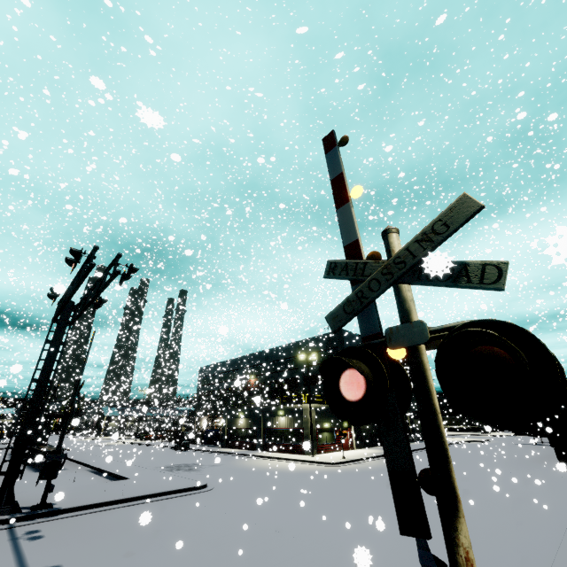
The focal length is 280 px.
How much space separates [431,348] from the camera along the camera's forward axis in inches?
111

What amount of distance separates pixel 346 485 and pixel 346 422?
17445 mm

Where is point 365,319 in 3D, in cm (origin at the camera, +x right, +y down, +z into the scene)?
(95, 41, 327)

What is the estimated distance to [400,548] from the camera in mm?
8328

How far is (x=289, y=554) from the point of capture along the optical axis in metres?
8.12

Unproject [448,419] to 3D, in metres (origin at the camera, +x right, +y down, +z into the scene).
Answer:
(44.77, 36.85, 76.81)

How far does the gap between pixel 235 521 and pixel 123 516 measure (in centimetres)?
489

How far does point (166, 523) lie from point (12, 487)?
680 cm

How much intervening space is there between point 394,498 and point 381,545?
877cm

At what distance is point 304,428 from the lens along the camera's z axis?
100ft

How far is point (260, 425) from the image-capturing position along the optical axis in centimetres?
3556

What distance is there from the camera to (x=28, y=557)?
8.17 meters

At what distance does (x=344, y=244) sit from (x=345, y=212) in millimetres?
498

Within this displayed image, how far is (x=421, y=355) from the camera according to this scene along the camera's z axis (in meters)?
2.68

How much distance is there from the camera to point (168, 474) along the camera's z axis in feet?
64.3

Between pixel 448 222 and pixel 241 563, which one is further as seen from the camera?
pixel 241 563

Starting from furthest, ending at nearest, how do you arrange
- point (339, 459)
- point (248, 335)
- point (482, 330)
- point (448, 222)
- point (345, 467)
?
point (339, 459) → point (345, 467) → point (248, 335) → point (448, 222) → point (482, 330)

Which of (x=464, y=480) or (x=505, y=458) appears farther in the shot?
(x=505, y=458)

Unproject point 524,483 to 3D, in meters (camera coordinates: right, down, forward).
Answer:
(13.96, 11.55, 16.39)

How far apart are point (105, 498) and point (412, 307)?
17.5m

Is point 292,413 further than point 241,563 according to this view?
Yes

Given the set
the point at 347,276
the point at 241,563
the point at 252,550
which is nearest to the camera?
the point at 347,276

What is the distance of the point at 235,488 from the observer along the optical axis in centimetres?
1631
